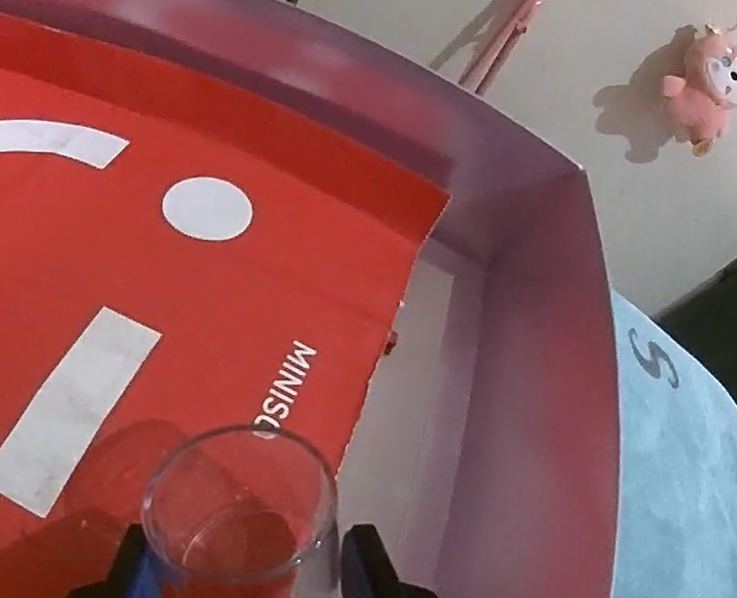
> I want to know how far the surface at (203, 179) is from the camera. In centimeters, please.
20.1
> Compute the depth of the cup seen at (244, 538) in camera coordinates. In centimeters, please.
12.8
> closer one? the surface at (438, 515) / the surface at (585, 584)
surface at (585, 584)
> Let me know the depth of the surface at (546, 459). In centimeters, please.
13.7
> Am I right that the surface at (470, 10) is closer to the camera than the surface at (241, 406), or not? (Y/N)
N.
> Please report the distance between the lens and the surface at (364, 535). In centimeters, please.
10.5
